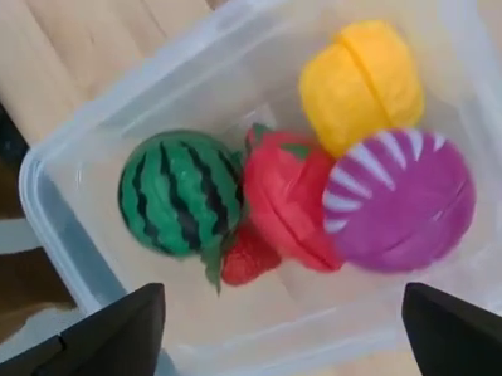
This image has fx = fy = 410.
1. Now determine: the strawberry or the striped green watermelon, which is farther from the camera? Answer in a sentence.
Checking the strawberry against the striped green watermelon, the farther from the camera turns out to be the strawberry.
